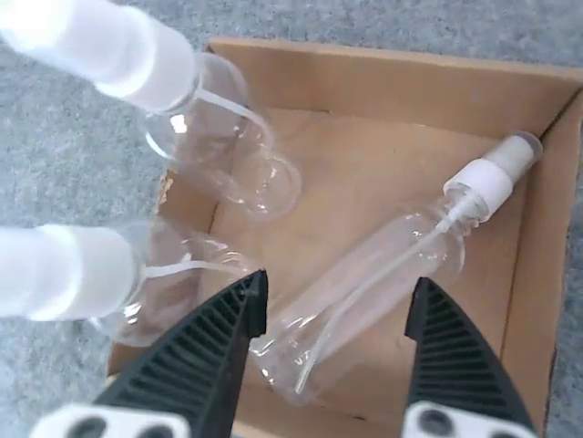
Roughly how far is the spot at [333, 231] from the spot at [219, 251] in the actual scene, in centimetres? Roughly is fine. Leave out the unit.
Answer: 6
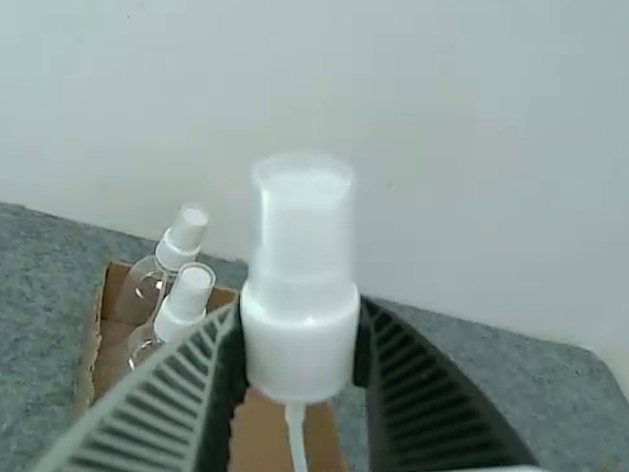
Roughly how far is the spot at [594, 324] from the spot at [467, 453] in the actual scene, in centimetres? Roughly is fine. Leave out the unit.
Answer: 79
